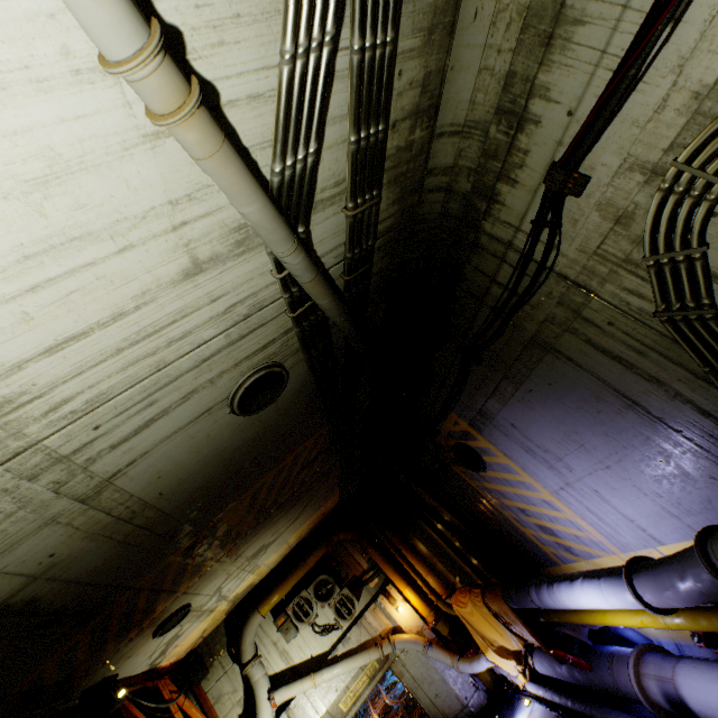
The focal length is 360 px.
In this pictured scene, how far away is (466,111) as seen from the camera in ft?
12.4

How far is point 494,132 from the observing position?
3805 millimetres

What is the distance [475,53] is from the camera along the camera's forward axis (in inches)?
133

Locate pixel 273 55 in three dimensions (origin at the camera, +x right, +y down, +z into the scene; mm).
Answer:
(-533, -1884, 2229)

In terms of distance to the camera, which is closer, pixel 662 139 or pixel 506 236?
pixel 662 139

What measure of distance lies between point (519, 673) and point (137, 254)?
12158 millimetres

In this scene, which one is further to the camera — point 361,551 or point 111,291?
point 361,551

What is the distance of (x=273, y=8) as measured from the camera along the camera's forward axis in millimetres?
2072

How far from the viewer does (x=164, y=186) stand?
2248 mm

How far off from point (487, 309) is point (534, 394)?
154 centimetres

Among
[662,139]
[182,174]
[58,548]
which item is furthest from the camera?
[58,548]

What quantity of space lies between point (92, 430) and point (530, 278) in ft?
16.0

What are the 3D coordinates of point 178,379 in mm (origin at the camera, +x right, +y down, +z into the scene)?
(-1706, 197, 3400)

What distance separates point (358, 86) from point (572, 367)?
4100 millimetres

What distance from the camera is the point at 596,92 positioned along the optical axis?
3.04m

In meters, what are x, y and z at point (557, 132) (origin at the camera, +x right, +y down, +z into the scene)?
(1.88, -2.14, 3.40)

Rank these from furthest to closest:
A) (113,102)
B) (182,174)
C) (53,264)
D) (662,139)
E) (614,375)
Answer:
(614,375), (662,139), (182,174), (53,264), (113,102)

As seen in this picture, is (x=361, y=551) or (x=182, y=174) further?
(x=361, y=551)

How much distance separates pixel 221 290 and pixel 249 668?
12.4 m

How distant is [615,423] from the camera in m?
4.75

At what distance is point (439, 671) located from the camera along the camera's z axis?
11.0 meters

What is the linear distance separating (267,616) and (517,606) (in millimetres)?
8331

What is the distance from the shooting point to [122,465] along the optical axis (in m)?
3.58
